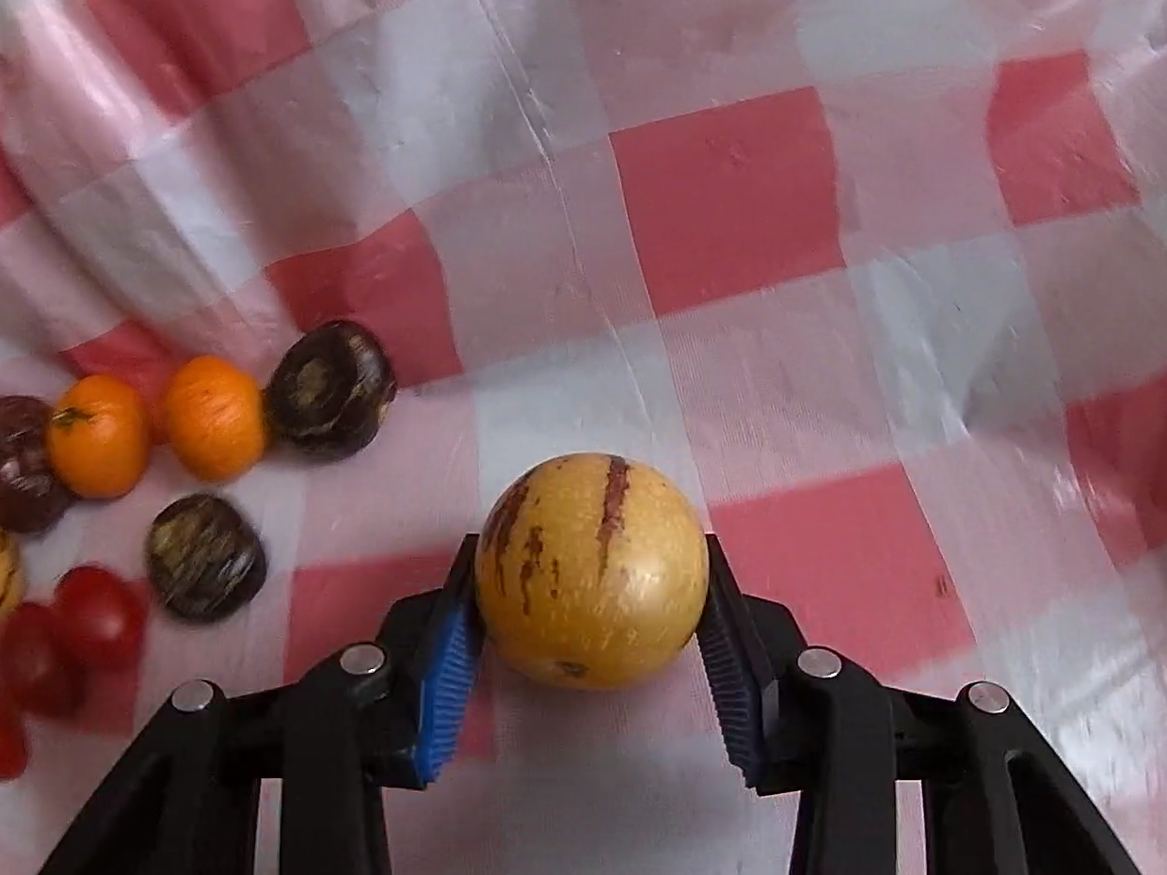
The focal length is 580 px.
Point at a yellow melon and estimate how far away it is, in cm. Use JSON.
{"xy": [590, 570], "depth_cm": 8.9}
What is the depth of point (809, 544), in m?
0.132
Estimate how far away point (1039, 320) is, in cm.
13.1
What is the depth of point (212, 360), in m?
0.152
